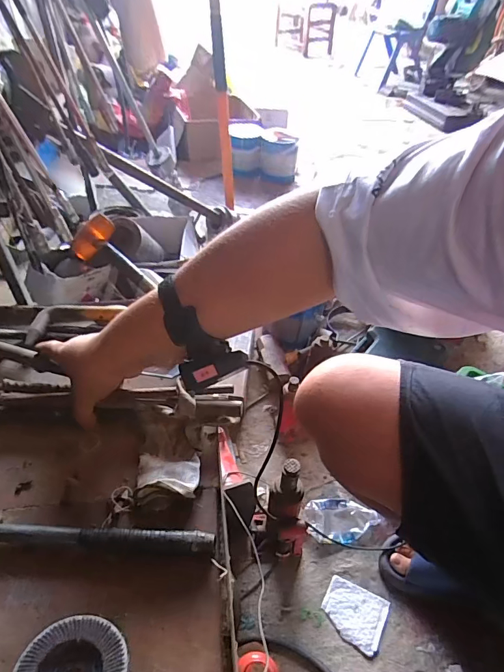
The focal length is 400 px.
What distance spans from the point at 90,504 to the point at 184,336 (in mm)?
230

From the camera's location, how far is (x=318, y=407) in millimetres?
493

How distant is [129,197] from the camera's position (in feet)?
4.607

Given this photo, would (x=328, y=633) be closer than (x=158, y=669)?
No

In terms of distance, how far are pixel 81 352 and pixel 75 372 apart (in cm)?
3.2

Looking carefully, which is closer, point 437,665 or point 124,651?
point 124,651

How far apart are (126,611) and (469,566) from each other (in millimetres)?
395

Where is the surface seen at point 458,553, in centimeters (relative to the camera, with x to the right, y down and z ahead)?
(25.3, 26.6, 42.7)

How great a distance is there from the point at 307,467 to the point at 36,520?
22.97 inches

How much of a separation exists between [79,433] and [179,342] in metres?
0.204

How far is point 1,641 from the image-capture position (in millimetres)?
324

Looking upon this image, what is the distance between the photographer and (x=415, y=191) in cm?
27.1

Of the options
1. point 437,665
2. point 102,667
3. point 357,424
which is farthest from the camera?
point 437,665

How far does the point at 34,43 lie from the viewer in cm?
86.6

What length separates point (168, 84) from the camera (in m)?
2.258

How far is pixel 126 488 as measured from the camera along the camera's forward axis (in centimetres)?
44.6

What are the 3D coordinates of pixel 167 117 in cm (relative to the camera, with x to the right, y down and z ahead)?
(-39.9, -99.5, 227.3)

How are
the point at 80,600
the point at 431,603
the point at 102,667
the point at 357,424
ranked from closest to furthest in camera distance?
the point at 102,667, the point at 80,600, the point at 357,424, the point at 431,603

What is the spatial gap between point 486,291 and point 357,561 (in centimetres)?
62.8

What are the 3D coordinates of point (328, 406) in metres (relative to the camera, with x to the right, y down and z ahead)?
(0.097, 0.094, 0.486)

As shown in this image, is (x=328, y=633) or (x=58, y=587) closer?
(x=58, y=587)

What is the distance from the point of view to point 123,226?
108.9 cm

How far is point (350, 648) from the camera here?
56.7 centimetres
